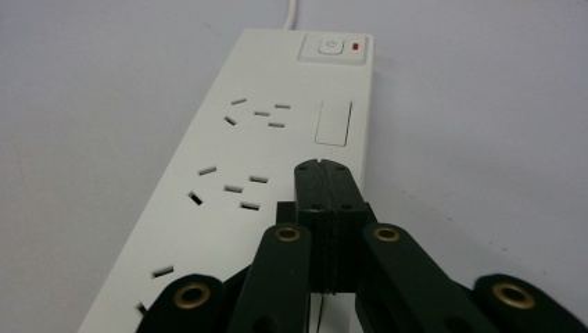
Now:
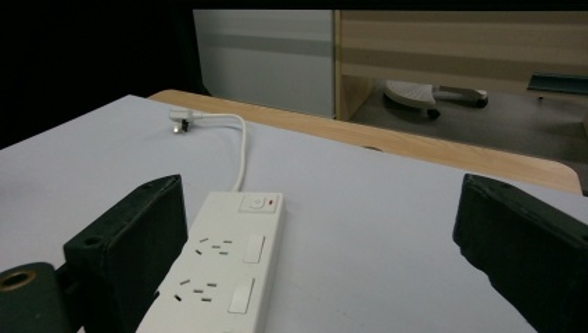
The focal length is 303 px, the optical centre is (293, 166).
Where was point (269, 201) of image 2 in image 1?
[353, 45]
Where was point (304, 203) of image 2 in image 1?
[401, 59]
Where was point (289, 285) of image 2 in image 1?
[391, 189]
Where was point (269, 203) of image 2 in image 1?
[353, 48]
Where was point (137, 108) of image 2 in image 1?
out of view
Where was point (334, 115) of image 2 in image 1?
out of view
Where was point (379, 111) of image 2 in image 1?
out of view
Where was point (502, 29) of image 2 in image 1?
out of view
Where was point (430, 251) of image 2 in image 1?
out of view
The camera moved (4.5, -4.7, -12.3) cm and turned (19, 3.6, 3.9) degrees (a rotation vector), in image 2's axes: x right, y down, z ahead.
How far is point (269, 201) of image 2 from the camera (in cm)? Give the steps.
Same point in image 1: (353, 45)
Lens distortion: small
Without the rotation = (353, 45) rotated by (-19, -3.6, -3.9) degrees = (325, 149)
Shift in x = 325 - 269 = 56 px
Pixels from centre = 325 - 293 = 32 px
Depth = (focal length × move right - pixels from centre × move ahead) / shift = (303 × 4.5 - 32 × (-12.3)) / 56 = (1363.5 - (-393.6)) / 56 = 1757.1 / 56 = 31.4 cm
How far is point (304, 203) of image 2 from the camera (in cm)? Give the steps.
Same point in image 1: (401, 59)
Lens distortion: small
Without the rotation = (401, 59) rotated by (-19, -3.6, -3.9) degrees = (371, 159)
Shift in x = 371 - 304 = 67 px
Pixels from centre = 371 - 293 = 78 px
Depth = (focal length × move right - pixels from centre × move ahead) / shift = (303 × 4.5 - 78 × (-12.3)) / 67 = (1363.5 - (-959.4)) / 67 = 2322.9 / 67 = 34.7 cm
